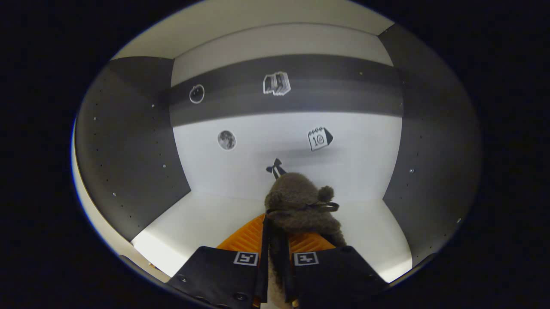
(1) Tell me the distance from the viewpoint to point (295, 77).
Solution: 184 mm
(2) Is point (308, 61) nearer to the camera than point (352, 168), or the other way round?
Solution: point (308, 61)
(3) If you stretched a string from point (308, 61) straight to point (295, 77), how long would it be?
Solution: 44 mm
(4) Between point (205, 226) and point (353, 239), how far is it?
Solution: 263 mm
(5) distance camera point (205, 226)
Solution: 204 mm
